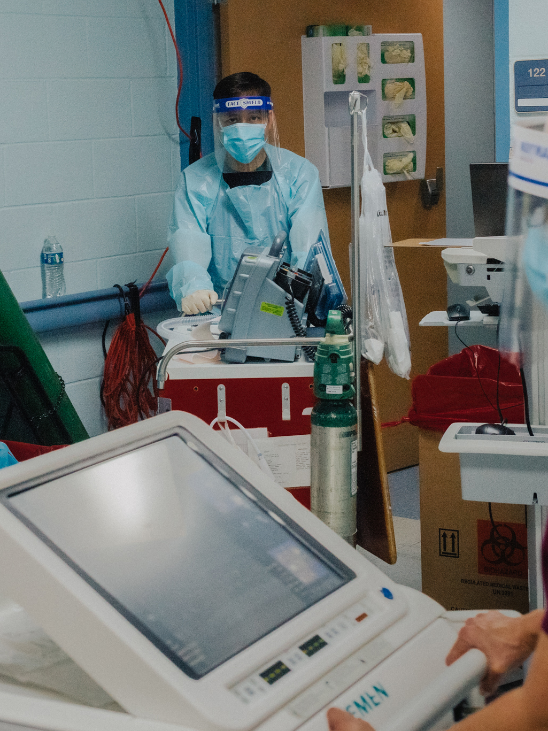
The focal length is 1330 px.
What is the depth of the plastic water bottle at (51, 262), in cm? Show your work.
Edges: (51, 235), (54, 297)
Physical size ≈ 20.3 cm
Size in pixels = √((54 - 51)² + (297 - 235)²) = 62 px
Depth = focal length · physical size / size in pixels = 1330 · 20.3 / 62 = 435.5 cm
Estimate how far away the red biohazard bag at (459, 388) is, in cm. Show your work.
Edges: (411, 390), (522, 390)
Physical size ≈ 27.0 cm
Size in pixels = 522 - 411 = 111 px
Depth = focal length · physical size / size in pixels = 1330 · 27.0 / 111 = 323.5 cm
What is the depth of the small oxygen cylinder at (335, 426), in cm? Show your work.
Edges: (334, 310), (334, 531)
Physical size ≈ 35.4 cm
Size in pixels = 531 - 310 = 221 px
Depth = focal length · physical size / size in pixels = 1330 · 35.4 / 221 = 213.0 cm
